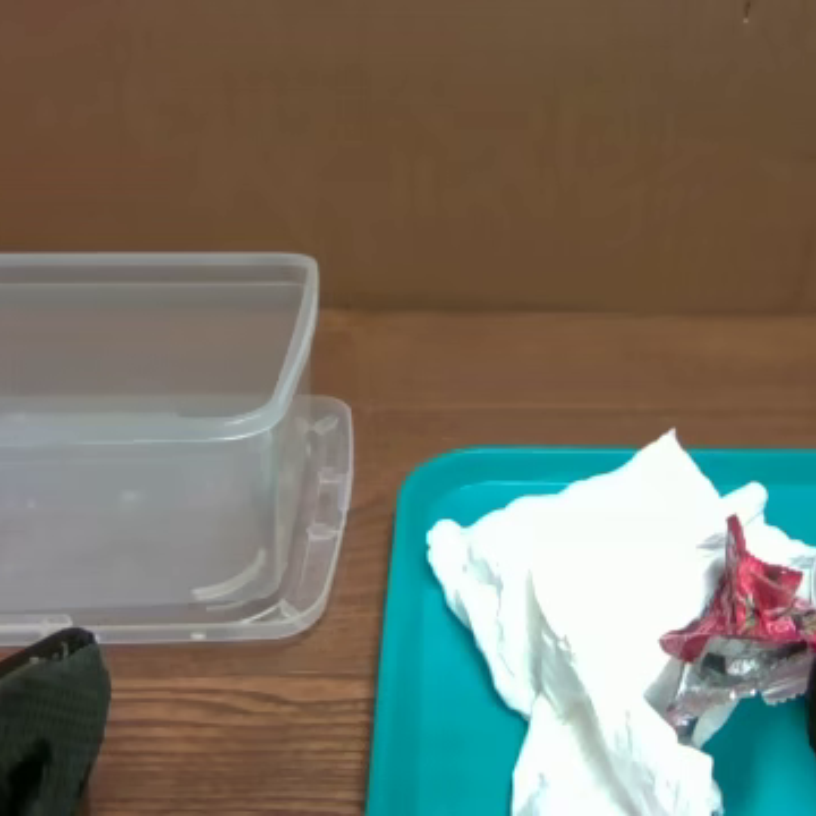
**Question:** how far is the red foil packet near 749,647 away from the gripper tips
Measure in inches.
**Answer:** 6.6 in.

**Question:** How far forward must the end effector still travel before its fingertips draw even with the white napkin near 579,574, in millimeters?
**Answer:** 180 mm.

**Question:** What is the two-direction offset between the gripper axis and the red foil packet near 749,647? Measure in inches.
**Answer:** 3.6 in to the right / 3.8 in down.

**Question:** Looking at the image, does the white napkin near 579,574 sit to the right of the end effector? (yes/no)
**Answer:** Yes.

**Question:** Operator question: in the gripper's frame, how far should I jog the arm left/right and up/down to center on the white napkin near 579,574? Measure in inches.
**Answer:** 1.9 in to the right / 5.0 in down.

